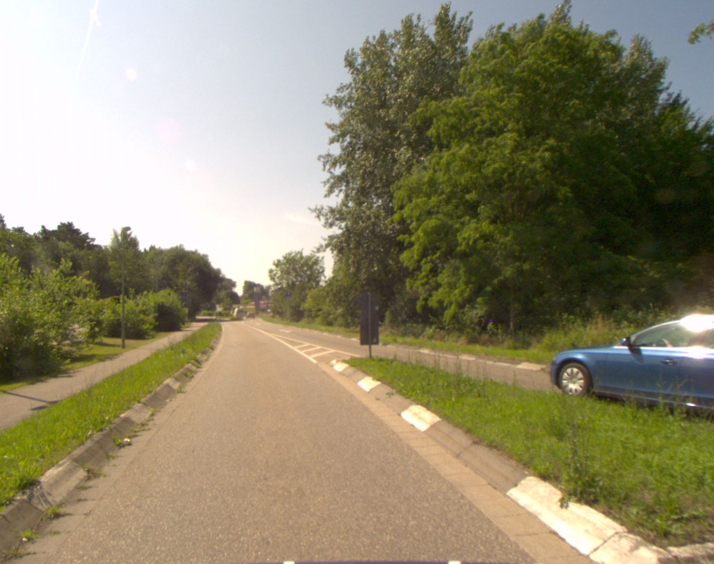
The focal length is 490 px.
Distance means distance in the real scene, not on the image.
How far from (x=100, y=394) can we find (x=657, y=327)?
14.5 metres

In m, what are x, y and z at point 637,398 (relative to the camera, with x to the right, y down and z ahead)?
(3.79, 1.65, 7.32)

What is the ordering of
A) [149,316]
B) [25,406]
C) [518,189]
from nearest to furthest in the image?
[25,406] → [518,189] → [149,316]

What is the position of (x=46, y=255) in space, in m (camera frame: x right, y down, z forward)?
(-50.35, -4.42, 72.87)

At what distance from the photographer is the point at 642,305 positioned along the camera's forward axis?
18.7 meters

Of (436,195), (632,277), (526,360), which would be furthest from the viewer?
(436,195)

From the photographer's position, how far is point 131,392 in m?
8.94

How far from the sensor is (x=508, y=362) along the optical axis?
15.0 meters

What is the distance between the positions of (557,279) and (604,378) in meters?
17.0

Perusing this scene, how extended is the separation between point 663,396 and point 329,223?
24.8 meters

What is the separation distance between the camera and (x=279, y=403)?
8.46 metres

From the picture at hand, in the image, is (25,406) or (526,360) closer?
(25,406)

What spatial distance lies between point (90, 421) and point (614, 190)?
72.8 feet

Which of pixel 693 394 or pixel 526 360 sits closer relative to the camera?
pixel 693 394

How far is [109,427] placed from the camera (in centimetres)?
611

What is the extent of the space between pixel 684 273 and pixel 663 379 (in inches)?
581

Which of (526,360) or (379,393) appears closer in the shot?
(379,393)

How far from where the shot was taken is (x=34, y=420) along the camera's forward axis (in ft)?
24.0

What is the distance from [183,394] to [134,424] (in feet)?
9.41

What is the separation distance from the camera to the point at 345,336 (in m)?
29.2

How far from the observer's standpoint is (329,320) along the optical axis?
45.2 meters

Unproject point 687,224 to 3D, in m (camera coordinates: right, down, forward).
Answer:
(15.01, -2.53, 25.52)

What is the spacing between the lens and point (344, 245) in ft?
108
